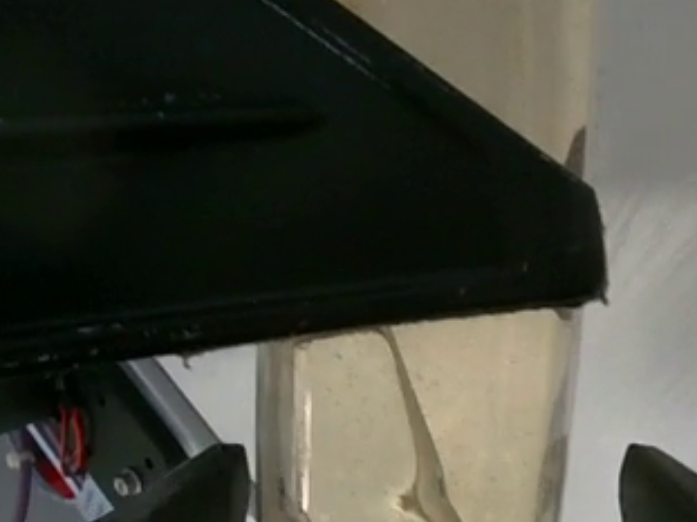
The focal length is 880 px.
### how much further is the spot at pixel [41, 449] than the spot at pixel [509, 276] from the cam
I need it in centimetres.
41.0 centimetres

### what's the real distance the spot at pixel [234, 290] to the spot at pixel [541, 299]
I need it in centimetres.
3.4 centimetres

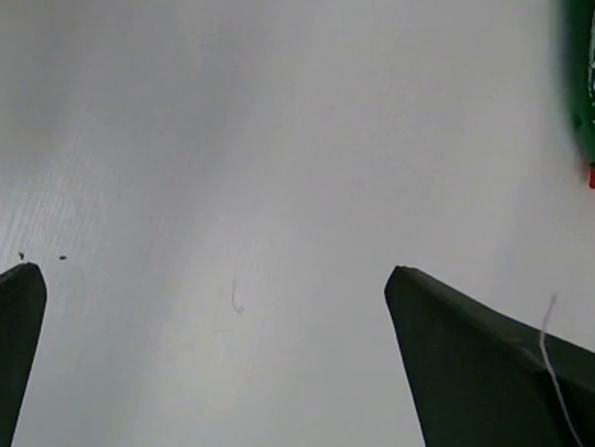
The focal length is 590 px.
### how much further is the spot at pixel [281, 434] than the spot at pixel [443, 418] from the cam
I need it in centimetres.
28.7 centimetres

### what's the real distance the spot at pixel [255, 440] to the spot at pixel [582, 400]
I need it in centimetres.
34.8 centimetres

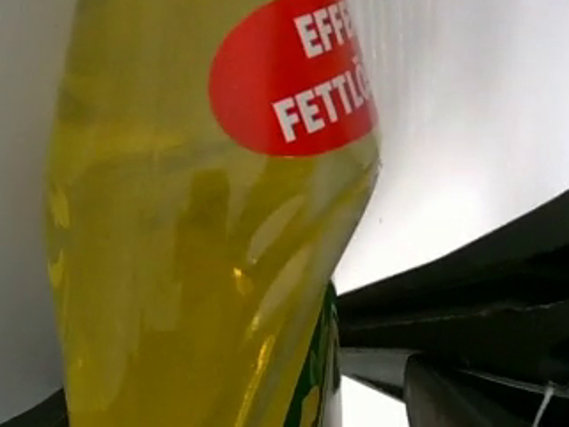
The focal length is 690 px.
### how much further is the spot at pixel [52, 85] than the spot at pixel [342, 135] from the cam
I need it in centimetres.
3.1 centimetres

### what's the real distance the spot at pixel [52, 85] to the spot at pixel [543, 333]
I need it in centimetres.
9.0 centimetres

